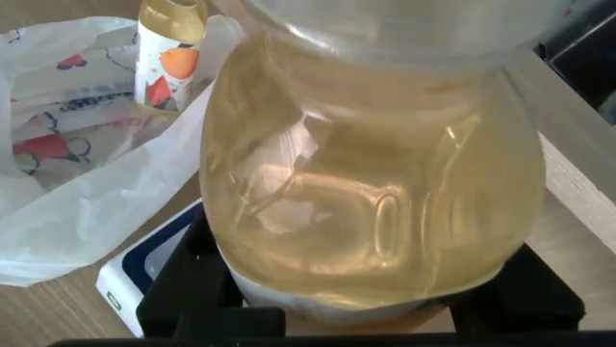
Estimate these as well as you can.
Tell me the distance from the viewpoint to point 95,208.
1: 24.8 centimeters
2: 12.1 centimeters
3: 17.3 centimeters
1
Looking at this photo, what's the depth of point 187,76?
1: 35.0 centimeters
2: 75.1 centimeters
1
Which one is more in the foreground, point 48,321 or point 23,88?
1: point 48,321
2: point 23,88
1
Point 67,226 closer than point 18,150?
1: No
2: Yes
2
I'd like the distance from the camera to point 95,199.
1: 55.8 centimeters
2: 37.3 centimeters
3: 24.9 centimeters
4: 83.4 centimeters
3
